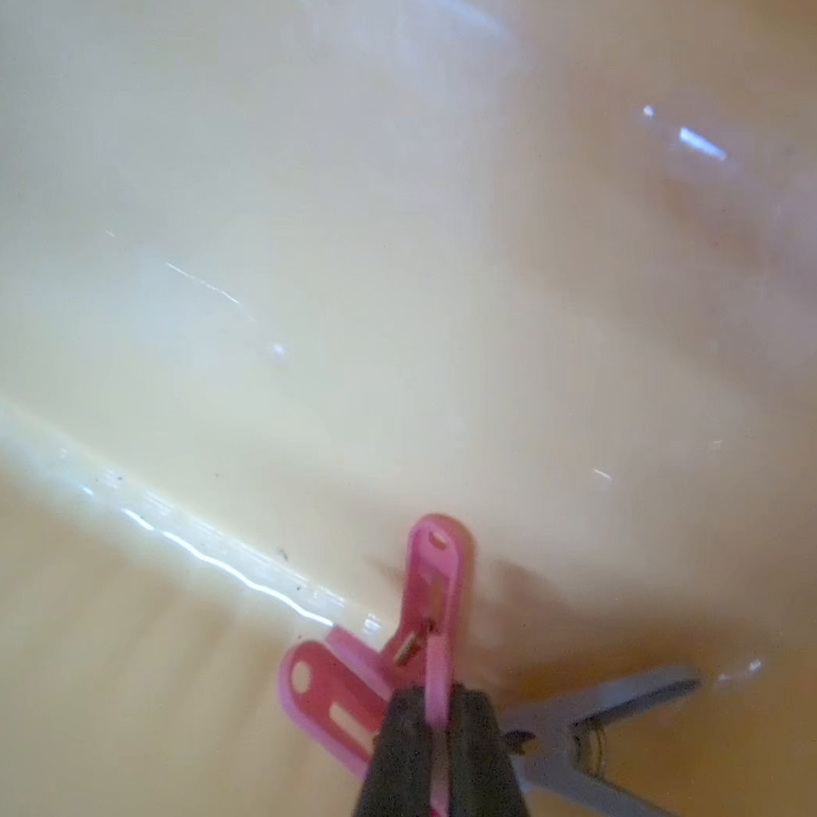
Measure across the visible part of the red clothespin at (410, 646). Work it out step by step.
True size ~ 4.5 cm
Edge pixels: (317, 740), (465, 592)
Apparent size = sqrt((465 - 317)**2 + (740 - 592)**2) = 209 px
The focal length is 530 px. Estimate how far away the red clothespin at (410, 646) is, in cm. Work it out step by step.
Depth = focal length * true size / apparent size = 530 * 4.5 / 209 = 11.4 cm
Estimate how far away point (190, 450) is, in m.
0.117
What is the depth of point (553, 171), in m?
0.081
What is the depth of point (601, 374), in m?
0.092
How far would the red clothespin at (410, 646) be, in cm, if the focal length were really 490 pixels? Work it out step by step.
Depth = focal length * true size / apparent size = 490 * 4.5 / 209 = 10.6 cm
